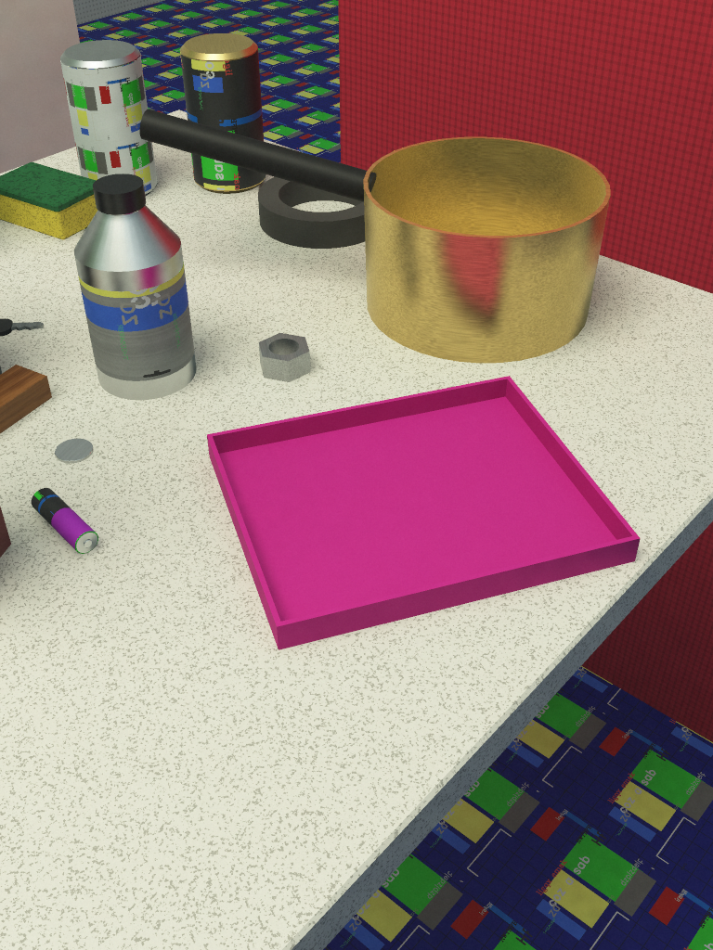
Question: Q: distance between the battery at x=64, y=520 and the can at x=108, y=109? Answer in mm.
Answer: roughly 447 mm

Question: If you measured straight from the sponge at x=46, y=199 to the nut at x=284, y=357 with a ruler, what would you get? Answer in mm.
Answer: roughly 301 mm

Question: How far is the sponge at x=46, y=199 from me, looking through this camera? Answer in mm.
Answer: roughly 850 mm

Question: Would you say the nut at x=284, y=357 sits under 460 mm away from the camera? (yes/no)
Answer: no

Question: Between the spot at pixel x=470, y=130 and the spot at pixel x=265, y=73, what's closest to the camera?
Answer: the spot at pixel x=470, y=130

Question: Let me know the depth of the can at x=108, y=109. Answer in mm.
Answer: roughly 864 mm

